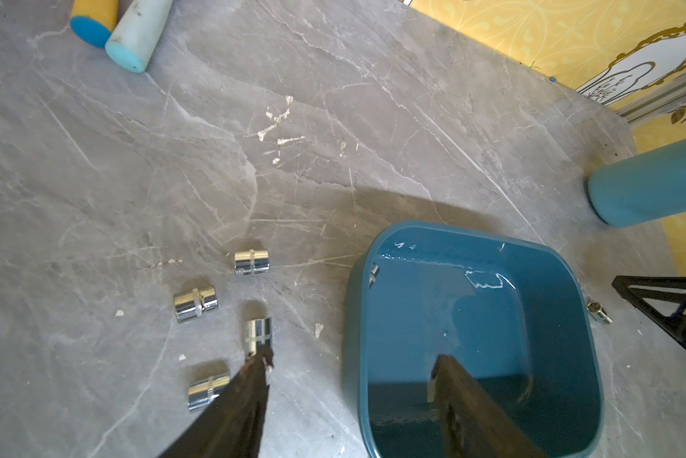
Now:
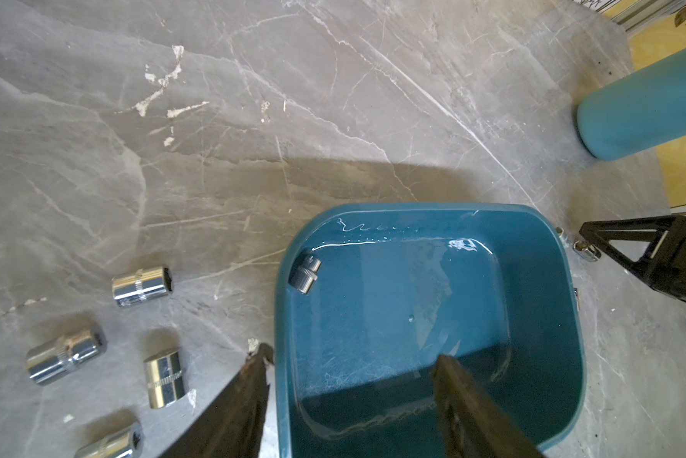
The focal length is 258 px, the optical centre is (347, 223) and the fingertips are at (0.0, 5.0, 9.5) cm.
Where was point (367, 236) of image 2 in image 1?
[414, 256]
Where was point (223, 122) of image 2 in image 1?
[313, 152]
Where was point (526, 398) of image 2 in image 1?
[546, 425]
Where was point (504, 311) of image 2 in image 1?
[526, 344]
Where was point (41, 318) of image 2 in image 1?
[176, 274]
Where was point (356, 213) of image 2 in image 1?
[416, 228]
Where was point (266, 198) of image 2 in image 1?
[338, 213]
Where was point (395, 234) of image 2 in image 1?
[435, 258]
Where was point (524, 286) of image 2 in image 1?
[544, 321]
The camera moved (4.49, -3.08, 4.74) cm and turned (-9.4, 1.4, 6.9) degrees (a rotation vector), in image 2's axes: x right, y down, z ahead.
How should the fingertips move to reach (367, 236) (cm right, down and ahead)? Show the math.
In image 1: (414, 256)
Lens distortion: small
Corrected for the turn = (414, 256) rotated by (9.4, -1.4, -6.9) degrees = (408, 206)
Disparity in x = 408 - 367 = 41 px
Pixels from centre = 408 - 347 = 61 px
Depth = (focal length × move right - pixels from centre × move ahead) / disparity = (258 × 4.49 - 61 × 4.74) / 41 = (1158.42 - 289.14) / 41 = 869.28 / 41 = 21.2 cm
Right of the camera = (x - centre x) × depth / focal length = (367 - 347) × 21.2 / 258 = 1.6 cm
Down from the camera = (y - centre y) × depth / focal length = (236 - 223) × 21.2 / 258 = 1.1 cm
From the fingertips = (right, down, depth) - fingertips = (1.6, 1.1, 21.2) - (0.0, 5.0, 9.5) = (1.6, -3.9, 11.7) cm
Would closing now pinch that exact spot? no
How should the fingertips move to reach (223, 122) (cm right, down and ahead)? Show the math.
In image 1: (313, 152)
Lens distortion: small
Corrected for the turn = (313, 152) rotated by (9.4, -1.4, -6.9) degrees = (293, 109)
Disparity in x = 293 - 223 = 70 px
Pixels from centre = 293 - 347 = -54 px
Depth = (focal length × move right - pixels from centre × move ahead) / disparity = (258 × 4.49 - (-54) × 4.74) / 70 = (1158.42 - (-255.96)) / 70 = 1414.38 / 70 = 20.2 cm
Right of the camera ≈ -9.8 cm
Down from the camera ≈ -7.4 cm
From the fingertips = (right, down, depth) - fingertips = (-9.8, -7.4, 20.2) - (0.0, 5.0, 9.5) = (-9.8, -12.4, 10.7) cm
Would closing now pinch that exact spot? no
